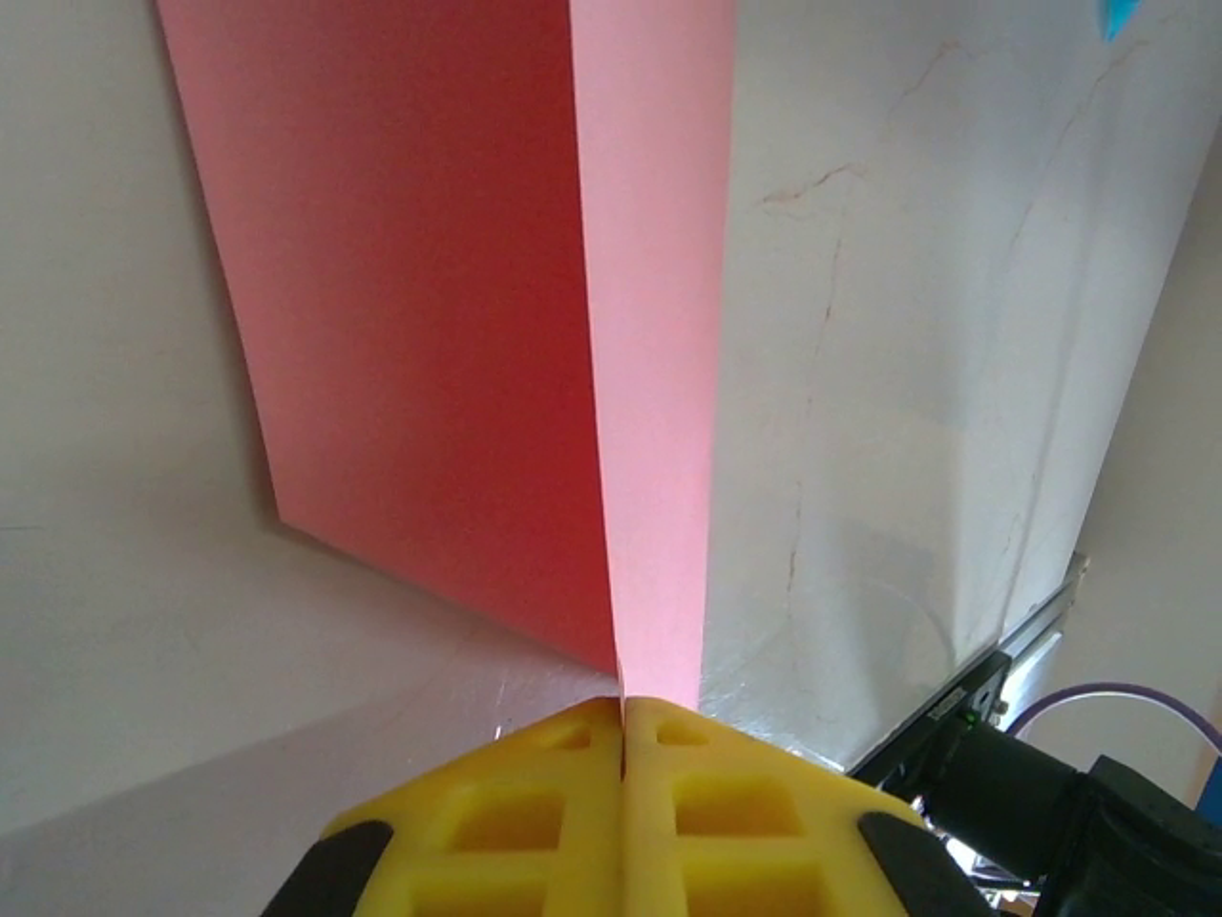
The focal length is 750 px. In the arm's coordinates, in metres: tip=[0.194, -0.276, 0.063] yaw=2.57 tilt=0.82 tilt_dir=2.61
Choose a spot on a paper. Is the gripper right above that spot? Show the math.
Paper: pixel (459, 285)
Going straight down, the gripper lands at: (410, 591)
Gap right in the image ≈ -0.007 m, ignoring height (the point only appears right of the landing spot because of the viewpoint)
Gap up in the image ≈ 0.056 m
Image right, in the arm's axes = (cos(yaw), sin(yaw)) = (cos(2.57), sin(2.57)) = (-0.841, 0.541)
Image up, in the arm's axes = (-sin(yaw), cos(yaw)) = (-0.541, -0.841)
Move = gap right × image right + gap up × image up = -0.007 × (-0.841, 0.541) + 0.056 × (-0.541, -0.841) = (-0.024, -0.051) m
Goal = tip + move = (0.194, -0.276) + (-0.024, -0.051) = (0.170, -0.327) m
Length of the move = √((-0.024)² + (-0.051)²) = 0.056 m
Lined up (within 0.02 m)? 0.056 ≥ 0.02, so no
